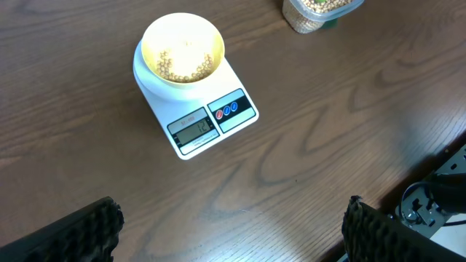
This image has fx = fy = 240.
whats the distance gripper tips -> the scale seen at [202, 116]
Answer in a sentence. Distance from the claw tips to the scale is estimated at 11.7 inches.
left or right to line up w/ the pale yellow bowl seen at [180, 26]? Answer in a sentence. Compared with the jaws, the pale yellow bowl is off to the left.
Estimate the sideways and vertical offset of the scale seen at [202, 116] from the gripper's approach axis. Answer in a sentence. To center the scale seen at [202, 116] on the tool axis, the gripper moves 2.0 inches left and 2.9 inches down.
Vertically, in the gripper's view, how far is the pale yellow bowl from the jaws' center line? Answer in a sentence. Looking through the wrist camera, the vertical separation between the gripper's forward line and the pale yellow bowl is 2.2 inches up.
